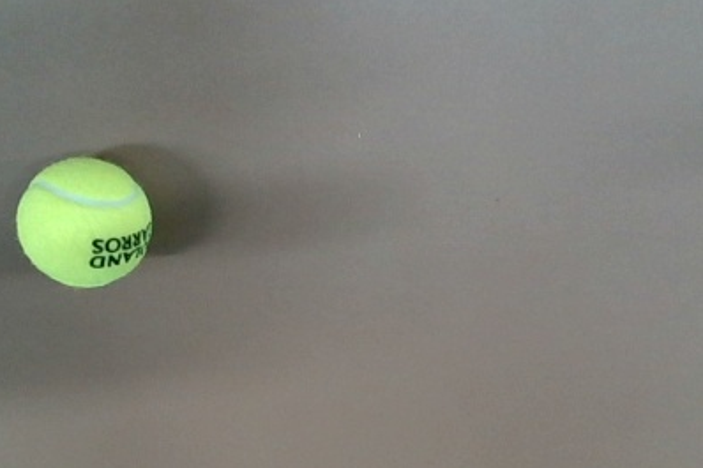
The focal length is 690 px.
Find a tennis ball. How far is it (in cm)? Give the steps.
Location: (83, 218)
Edge pixels: (16, 222), (151, 222)
Size in the image = 151 - 16 = 135 px
Real size ~ 6.6 cm
Distance = focal length * real size / size in the image = 690 * 6.6 / 135 = 33.7 cm
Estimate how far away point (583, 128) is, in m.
0.394
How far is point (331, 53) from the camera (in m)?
0.365
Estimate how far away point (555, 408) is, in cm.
49.3
